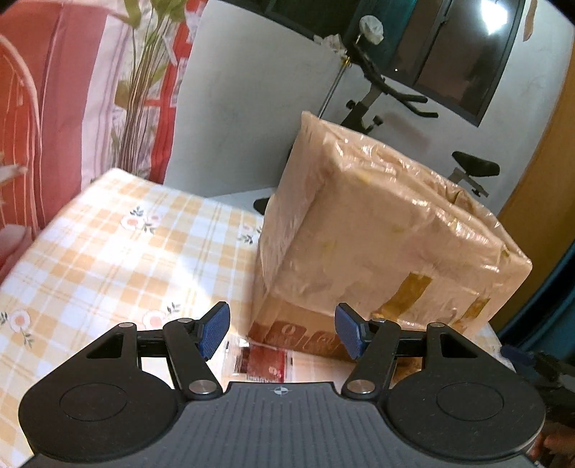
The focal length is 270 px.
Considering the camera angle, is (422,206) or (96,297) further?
(96,297)

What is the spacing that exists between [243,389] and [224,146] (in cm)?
132.0

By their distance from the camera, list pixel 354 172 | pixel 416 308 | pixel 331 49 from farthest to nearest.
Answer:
1. pixel 331 49
2. pixel 416 308
3. pixel 354 172

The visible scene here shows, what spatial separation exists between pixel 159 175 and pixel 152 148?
113 millimetres

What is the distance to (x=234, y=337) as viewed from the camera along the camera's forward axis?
0.923 ft

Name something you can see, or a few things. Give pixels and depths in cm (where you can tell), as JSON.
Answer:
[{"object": "checked tablecloth", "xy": [118, 251], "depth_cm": 30.7}, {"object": "orange door", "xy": [546, 172]}, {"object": "cardboard box", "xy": [377, 234], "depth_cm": 19.1}]

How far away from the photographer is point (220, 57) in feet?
2.913

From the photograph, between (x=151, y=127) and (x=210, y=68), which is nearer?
(x=151, y=127)

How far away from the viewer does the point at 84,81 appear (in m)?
0.271

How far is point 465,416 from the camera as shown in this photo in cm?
4.1

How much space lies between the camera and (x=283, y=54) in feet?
3.596

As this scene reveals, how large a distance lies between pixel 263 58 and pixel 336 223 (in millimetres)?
1209

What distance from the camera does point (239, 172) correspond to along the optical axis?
143.3cm

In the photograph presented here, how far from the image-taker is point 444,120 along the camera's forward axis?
1139mm

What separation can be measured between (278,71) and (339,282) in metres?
1.293

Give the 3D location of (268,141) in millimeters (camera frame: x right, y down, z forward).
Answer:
(-72, -574, 1434)

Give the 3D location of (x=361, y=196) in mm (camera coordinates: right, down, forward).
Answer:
(54, -32, 174)

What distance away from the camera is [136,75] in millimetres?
405
